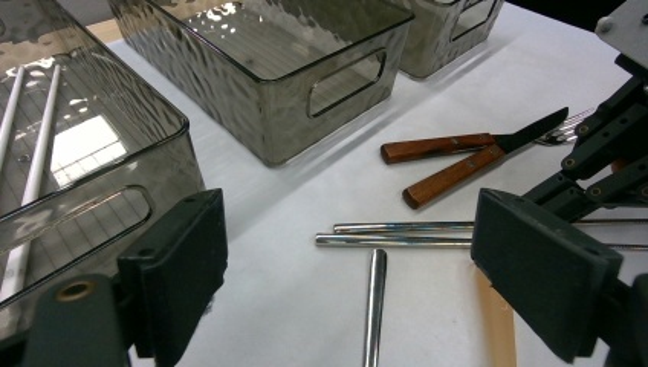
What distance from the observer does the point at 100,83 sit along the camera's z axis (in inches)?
11.09

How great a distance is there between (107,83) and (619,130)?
0.346 meters

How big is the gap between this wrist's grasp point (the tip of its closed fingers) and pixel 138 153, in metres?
0.104

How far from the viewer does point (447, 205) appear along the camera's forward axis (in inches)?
9.38

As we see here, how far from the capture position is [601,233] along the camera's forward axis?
230 millimetres

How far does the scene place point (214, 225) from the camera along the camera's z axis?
0.088 metres

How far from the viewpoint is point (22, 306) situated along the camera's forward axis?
0.153 m

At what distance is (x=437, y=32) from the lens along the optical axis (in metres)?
0.299

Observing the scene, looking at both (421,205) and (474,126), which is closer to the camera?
(421,205)

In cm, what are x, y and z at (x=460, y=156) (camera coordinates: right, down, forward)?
(11.4, -2.2, 27.1)

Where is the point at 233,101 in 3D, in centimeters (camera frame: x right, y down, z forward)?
(-6.3, -5.7, 23.3)

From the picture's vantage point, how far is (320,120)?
0.825 ft

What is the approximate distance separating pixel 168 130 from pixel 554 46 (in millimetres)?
456

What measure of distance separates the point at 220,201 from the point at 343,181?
0.159 meters

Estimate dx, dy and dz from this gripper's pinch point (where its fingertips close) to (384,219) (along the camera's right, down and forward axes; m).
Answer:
(0.032, 0.018, 0.115)

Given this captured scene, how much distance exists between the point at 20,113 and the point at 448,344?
0.357 metres

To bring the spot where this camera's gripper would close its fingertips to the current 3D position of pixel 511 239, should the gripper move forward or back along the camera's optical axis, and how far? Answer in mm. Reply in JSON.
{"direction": "back", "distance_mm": 31}

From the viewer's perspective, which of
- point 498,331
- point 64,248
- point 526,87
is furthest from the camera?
point 526,87

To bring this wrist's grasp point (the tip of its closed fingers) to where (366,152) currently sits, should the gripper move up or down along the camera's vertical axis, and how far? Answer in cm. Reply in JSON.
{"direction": "up", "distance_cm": 3.2}

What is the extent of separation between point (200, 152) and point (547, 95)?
0.342m

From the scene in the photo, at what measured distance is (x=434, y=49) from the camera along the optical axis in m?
0.314

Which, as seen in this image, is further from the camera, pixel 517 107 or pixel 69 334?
pixel 517 107

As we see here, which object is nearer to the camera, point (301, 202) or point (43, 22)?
point (301, 202)

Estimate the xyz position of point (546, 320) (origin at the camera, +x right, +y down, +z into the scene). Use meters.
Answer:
(0.049, 0.030, 0.072)

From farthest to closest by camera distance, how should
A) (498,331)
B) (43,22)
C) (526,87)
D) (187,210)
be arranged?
(526,87), (43,22), (498,331), (187,210)

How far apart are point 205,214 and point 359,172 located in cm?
18.2

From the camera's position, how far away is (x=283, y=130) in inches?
8.95
